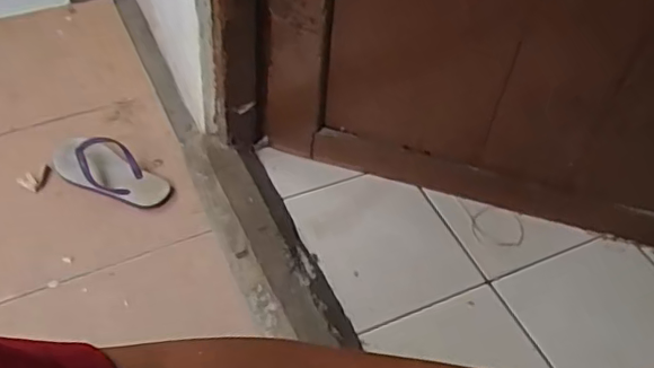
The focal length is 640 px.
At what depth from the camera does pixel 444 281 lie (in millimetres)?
1122

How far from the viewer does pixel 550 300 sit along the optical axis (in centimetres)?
113.6

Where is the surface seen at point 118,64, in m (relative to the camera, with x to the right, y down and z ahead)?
(-0.489, -0.280, 1.514)

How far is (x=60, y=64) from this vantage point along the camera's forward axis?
1.579 m

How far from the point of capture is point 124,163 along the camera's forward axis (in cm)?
123.4

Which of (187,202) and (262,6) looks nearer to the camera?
(262,6)

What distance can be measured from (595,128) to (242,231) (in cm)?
62.7

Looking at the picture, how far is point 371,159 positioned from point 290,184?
6.50 inches

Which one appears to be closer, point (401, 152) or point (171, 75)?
point (401, 152)

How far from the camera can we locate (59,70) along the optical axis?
1566 mm

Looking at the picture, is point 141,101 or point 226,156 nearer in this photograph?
point 226,156

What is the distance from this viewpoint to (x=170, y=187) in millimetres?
1246

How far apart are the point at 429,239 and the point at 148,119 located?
656 mm

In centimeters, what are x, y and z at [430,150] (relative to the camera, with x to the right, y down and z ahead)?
(19.1, -6.2, 119.2)

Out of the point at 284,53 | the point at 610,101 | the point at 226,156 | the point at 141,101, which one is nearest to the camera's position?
the point at 610,101

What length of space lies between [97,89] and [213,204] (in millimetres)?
514

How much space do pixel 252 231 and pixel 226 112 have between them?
256 mm

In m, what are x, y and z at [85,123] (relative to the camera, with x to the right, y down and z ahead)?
(-0.519, -0.129, 1.381)

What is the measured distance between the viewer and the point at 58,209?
1214mm

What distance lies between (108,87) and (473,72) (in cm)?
84.8

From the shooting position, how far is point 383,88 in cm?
118.3

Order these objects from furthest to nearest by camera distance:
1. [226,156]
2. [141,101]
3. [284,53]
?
[141,101] → [226,156] → [284,53]

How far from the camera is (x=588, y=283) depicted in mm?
1148
